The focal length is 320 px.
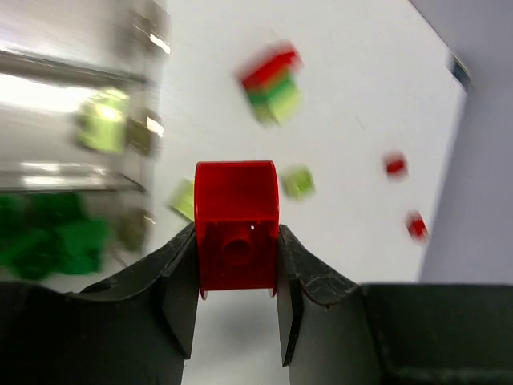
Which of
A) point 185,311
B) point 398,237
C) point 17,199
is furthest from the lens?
point 398,237

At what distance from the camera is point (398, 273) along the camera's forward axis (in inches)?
27.54

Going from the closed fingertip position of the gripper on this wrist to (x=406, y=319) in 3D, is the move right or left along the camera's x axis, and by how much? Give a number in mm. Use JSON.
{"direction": "right", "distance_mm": 21}

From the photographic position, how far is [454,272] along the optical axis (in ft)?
2.492

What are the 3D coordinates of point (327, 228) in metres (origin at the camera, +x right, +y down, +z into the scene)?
(0.122, 0.053, 0.499)

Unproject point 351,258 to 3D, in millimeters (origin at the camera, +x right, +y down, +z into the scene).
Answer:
(180, 111, 561)

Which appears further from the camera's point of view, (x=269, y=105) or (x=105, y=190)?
(x=269, y=105)

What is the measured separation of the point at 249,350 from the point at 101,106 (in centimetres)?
36.8

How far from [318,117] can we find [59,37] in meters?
0.310

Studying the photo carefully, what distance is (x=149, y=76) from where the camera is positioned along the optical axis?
11.15 inches

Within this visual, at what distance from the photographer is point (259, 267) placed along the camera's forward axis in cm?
13.1

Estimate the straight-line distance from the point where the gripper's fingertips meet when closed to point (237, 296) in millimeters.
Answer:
279

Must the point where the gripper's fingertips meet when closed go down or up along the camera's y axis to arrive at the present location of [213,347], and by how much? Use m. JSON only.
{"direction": "down", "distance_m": 0.176}

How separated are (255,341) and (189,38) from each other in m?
0.391

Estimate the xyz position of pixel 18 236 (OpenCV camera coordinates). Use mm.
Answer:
(-161, 28, 215)

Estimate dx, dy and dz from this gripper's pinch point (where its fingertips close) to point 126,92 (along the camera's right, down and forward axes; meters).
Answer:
(-0.091, -0.097, 0.094)

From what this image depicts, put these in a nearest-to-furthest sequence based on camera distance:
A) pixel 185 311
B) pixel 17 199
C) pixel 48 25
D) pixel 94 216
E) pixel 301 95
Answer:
pixel 185 311, pixel 17 199, pixel 48 25, pixel 94 216, pixel 301 95

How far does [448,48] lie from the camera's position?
25.33 inches

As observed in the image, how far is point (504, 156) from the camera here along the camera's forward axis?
2.328ft

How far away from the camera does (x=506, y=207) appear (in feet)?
2.292

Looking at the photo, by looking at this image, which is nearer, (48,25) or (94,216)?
(48,25)

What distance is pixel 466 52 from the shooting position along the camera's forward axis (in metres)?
0.650

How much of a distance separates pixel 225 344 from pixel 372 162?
374 mm

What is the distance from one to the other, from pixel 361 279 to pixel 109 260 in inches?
18.55

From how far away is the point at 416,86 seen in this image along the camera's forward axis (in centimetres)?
58.7

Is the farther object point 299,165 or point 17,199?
point 299,165

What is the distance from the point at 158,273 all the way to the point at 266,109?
0.285 metres
